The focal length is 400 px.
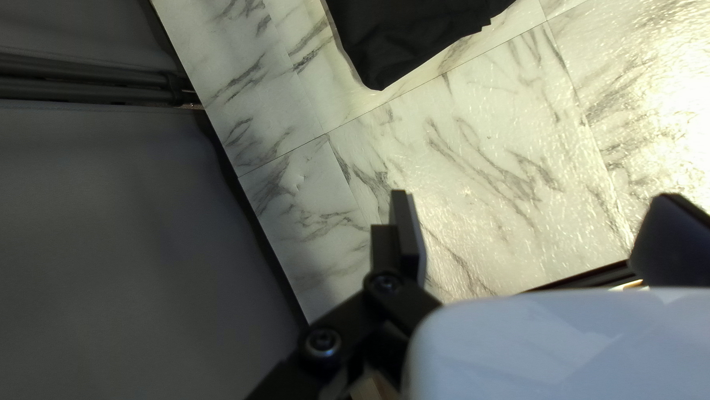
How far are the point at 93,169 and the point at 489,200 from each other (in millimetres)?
464

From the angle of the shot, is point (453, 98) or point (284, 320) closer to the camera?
point (453, 98)

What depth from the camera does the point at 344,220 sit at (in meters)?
0.585

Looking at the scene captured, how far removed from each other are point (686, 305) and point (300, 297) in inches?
22.75

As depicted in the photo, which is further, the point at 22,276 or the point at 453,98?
the point at 453,98

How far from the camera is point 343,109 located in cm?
55.4

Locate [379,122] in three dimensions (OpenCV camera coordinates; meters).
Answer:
(0.029, -0.120, 0.546)

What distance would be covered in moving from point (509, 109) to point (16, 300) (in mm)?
529

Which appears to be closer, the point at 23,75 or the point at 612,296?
the point at 612,296

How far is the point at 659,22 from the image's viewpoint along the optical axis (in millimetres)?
448

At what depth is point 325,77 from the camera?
1.807ft

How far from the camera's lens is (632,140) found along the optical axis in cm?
47.8

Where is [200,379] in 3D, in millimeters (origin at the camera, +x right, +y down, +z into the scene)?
(-168, 180, 435)

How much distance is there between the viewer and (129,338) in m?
0.386

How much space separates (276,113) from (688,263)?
0.526 metres

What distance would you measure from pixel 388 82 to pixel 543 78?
187 mm

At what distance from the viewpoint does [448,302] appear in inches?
22.53

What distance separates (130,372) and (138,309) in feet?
0.199

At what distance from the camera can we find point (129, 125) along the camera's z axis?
1.648 feet

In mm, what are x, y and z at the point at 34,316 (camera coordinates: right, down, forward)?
(-257, 83, 323)

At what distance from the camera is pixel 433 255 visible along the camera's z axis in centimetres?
56.4

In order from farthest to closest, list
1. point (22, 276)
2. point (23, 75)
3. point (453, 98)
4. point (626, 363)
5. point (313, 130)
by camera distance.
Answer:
point (313, 130), point (453, 98), point (23, 75), point (22, 276), point (626, 363)

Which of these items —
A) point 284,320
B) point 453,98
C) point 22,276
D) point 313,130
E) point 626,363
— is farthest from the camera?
point 284,320
